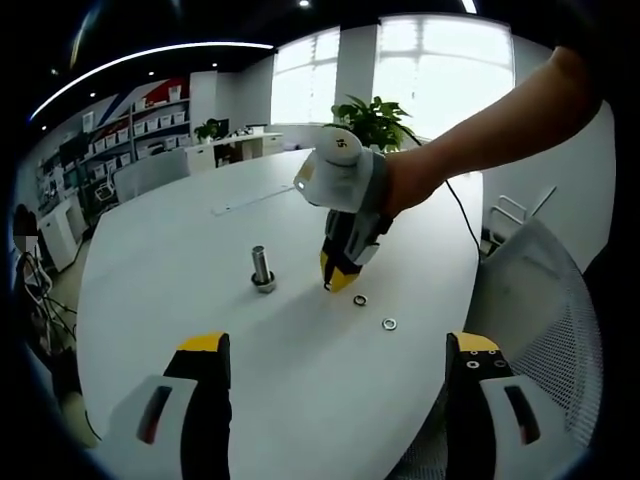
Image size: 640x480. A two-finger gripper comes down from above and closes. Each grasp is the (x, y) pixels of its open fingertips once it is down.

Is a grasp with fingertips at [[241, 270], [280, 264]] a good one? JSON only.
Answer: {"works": true}

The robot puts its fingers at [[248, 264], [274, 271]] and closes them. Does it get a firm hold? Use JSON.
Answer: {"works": true}

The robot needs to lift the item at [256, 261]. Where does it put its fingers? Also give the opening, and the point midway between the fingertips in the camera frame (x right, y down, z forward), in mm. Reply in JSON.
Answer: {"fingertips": [[247, 269], [275, 266]], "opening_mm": 39, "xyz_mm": [-95, 31, 278]}

